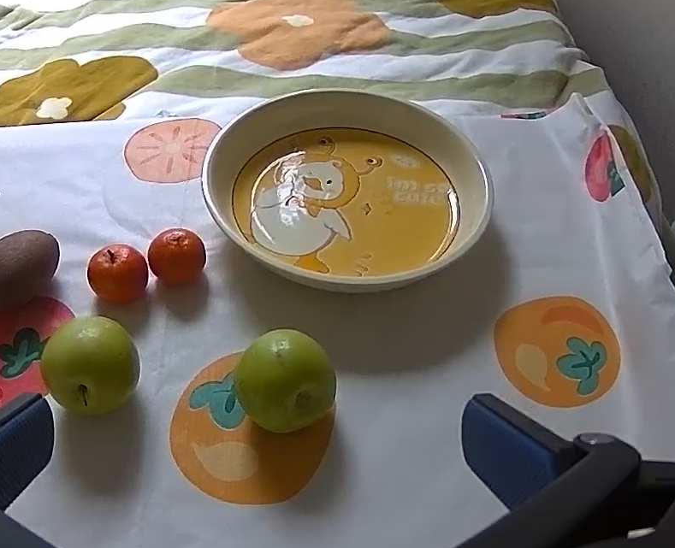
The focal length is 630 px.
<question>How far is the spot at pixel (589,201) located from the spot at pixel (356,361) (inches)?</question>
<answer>approx. 9.6in</answer>
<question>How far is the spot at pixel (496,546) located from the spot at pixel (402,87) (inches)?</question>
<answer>approx. 34.7in</answer>
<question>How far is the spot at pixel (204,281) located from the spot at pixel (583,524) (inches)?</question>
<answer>approx. 14.2in</answer>
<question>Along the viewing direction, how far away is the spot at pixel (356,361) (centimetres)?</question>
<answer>approx. 38.2cm</answer>
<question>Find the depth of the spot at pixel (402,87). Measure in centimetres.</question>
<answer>approx. 89.3cm</answer>
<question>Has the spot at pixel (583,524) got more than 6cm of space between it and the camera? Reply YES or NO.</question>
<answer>YES</answer>
